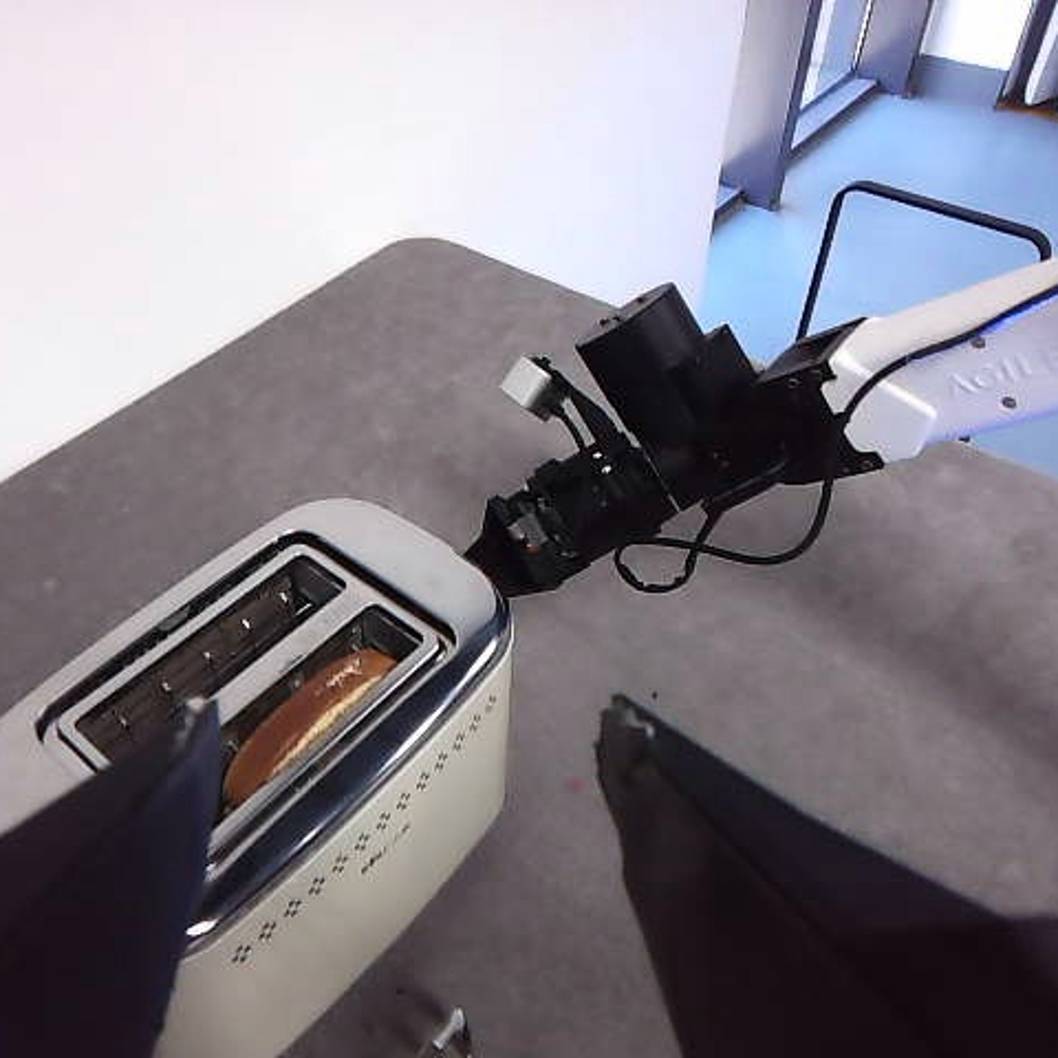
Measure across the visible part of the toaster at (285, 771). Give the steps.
Physical size ≈ 21.3 cm
Edges: (145, 606), (410, 919)
Size in pixels = √((410 − 145)² + (919 − 606)²) = 410 px
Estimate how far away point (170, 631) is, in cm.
49.2
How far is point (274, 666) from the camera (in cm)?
46.9
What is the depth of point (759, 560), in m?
0.747
